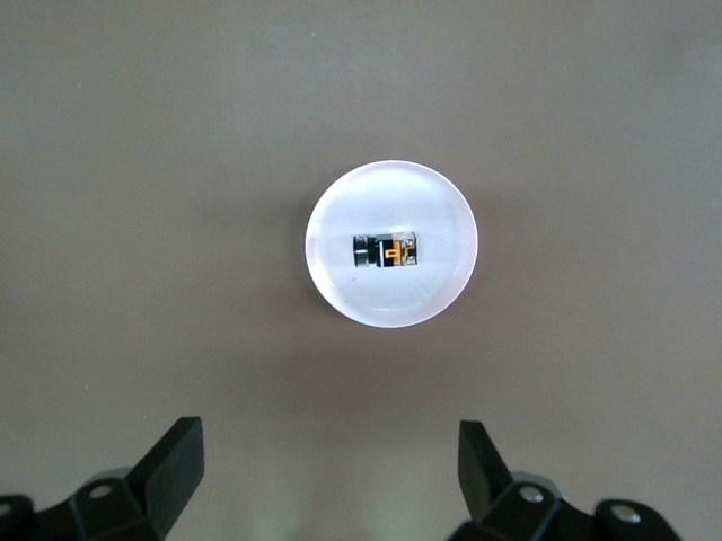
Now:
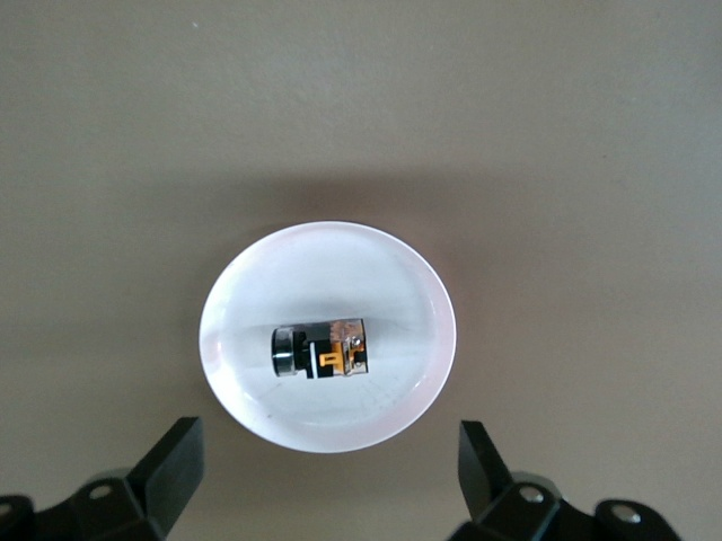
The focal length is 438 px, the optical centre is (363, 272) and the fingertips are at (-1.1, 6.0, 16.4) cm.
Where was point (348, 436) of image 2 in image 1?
[400, 318]
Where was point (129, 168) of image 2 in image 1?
[264, 125]
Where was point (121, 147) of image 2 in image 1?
[260, 112]
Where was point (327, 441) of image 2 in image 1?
[386, 320]
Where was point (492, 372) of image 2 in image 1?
[503, 277]
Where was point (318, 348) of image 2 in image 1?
[384, 245]
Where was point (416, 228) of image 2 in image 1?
[453, 167]
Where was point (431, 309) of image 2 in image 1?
[461, 227]
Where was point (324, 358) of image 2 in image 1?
[388, 253]
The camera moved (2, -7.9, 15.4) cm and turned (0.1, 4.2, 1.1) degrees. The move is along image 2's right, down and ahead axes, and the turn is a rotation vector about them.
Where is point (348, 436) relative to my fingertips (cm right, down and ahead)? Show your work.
In image 1: (400, 318)
Lens distortion: small
With the camera's turn undone = (400, 318) rotated by (-0.1, -4.2, -1.1) degrees = (369, 318)
Disparity in y = 318 - 436 = -118 px
Pixels from centre = 318 - 272 = 46 px
Depth = (focal length * move down - pixels from centre * move ahead) / disparity = (438 * (-7.9) - 46 * 15.4) / (-118) = (-3460.2 - 708.4) / (-118) = -4168.6 / (-118) = 35.3 cm
Right of the camera = (x - centre x) * depth / focal length = (348 - 363) * 35.3 / 438 = -1.2 cm
Down from the camera = (y - centre y) * depth / focal length = (436 - 272) * 35.3 / 438 = 13.2 cm
Offset = (right, down, depth) - fingertips = (-1.2, 13.2, 35.3) - (-1.1, 6.0, 16.4) = (-0.1, 7.2, 18.9) cm
If I closed now, would that point be between the fingertips? no
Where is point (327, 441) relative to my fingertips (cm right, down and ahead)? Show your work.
In image 1: (386, 320)
Lens distortion: small
With the camera's turn undone = (386, 320) rotated by (-0.1, -4.2, -1.1) degrees = (355, 321)
Disparity in y = 321 - 441 = -120 px
Pixels from centre = 321 - 272 = 49 px
Depth = (focal length * move down - pixels from centre * move ahead) / disparity = (438 * (-7.9) - 49 * 15.4) / (-120) = (-3460.2 - 754.6) / (-120) = -4214.8 / (-120) = 35.1 cm
Right of the camera = (x - centre x) * depth / focal length = (327 - 363) * 35.1 / 438 = -2.9 cm
Down from the camera = (y - centre y) * depth / focal length = (441 - 272) * 35.1 / 438 = 13.5 cm
Offset = (right, down, depth) - fingertips = (-2.9, 13.5, 35.1) - (-1.1, 6.0, 16.4) = (-1.8, 7.5, 18.7) cm
If I closed now, would that point be between the fingertips? no
